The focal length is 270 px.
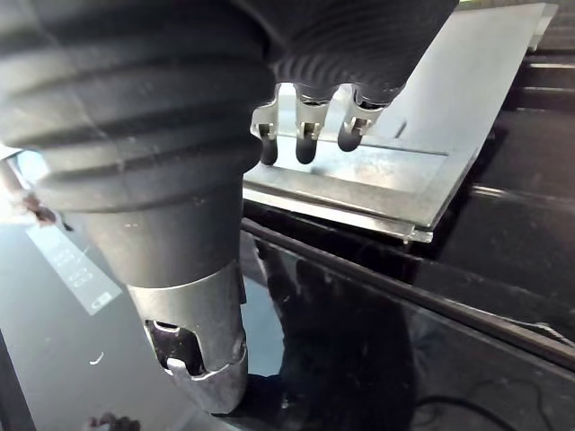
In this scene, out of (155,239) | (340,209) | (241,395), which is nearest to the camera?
(155,239)

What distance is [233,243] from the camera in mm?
74

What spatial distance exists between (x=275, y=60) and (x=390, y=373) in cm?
11.1

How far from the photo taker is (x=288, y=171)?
18.6 centimetres

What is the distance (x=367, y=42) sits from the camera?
61 millimetres

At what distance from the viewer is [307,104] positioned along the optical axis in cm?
13.8

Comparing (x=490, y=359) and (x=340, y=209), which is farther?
(x=340, y=209)

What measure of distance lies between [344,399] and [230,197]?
0.09 metres

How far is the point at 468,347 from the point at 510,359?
13 millimetres

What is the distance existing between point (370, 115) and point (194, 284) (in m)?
0.11

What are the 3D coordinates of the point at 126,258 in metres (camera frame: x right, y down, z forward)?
(-0.038, 0.008, 0.067)

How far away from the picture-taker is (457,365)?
10.1cm

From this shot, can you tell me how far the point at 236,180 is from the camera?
0.209ft

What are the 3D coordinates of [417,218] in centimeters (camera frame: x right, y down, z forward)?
(6.8, -0.3, 13.5)

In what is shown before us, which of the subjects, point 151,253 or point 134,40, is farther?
point 151,253

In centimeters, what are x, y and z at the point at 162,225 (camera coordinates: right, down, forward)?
(-2.7, 0.0, 6.2)

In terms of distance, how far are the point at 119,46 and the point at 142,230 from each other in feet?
0.12

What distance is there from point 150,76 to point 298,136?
124 millimetres

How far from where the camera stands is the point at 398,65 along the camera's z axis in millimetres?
72

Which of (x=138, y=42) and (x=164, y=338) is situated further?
(x=164, y=338)

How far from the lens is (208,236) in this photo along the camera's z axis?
0.07m

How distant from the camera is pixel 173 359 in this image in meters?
0.07

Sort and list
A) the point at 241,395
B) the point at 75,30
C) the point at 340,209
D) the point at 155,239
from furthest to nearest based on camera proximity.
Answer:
the point at 340,209
the point at 241,395
the point at 155,239
the point at 75,30
